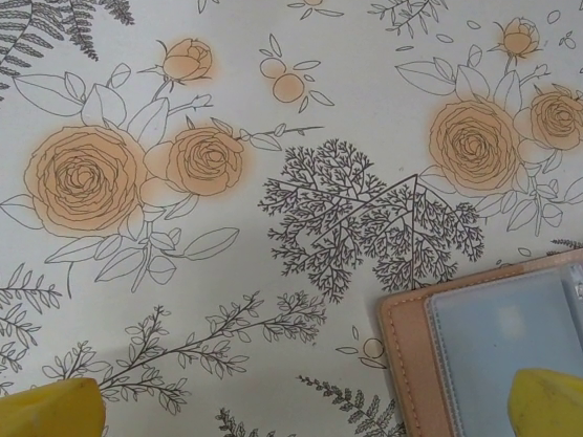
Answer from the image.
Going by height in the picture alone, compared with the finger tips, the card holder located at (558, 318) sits higher.
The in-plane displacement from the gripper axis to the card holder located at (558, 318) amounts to 9.7 centimeters right and 2.0 centimeters down.
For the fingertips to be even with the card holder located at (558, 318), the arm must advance 5.7 centimeters.
